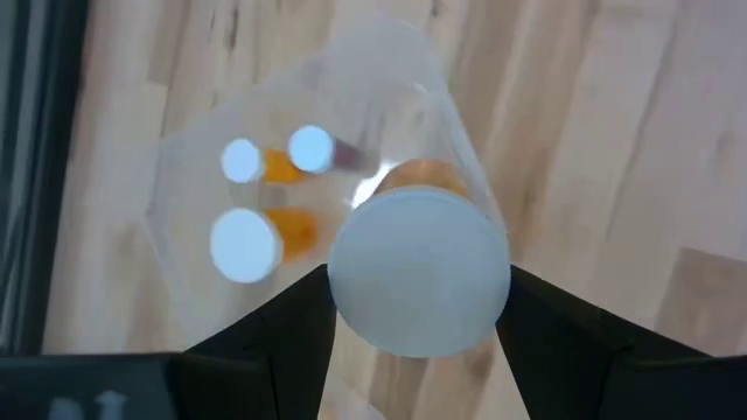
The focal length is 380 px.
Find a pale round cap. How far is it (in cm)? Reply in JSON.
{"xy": [312, 141], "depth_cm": 21.1}
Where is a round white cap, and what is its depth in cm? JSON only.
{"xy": [418, 267], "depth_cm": 8.5}
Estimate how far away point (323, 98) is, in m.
0.279
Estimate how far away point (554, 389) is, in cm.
7.3
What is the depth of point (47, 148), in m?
0.328
